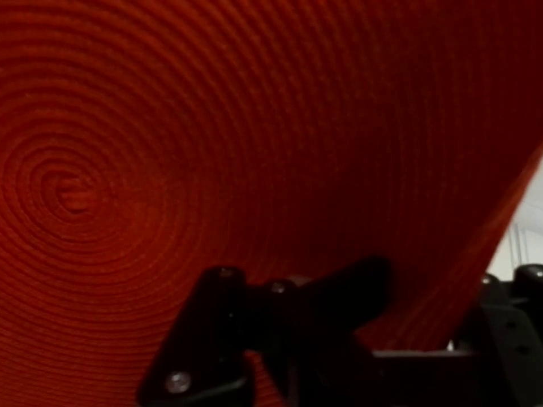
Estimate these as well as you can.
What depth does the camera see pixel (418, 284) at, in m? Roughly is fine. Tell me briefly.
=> 0.12 meters, roughly.
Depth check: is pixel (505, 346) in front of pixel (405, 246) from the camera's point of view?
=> Yes.
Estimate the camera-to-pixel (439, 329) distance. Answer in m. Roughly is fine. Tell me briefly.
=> 0.10 meters from the camera.
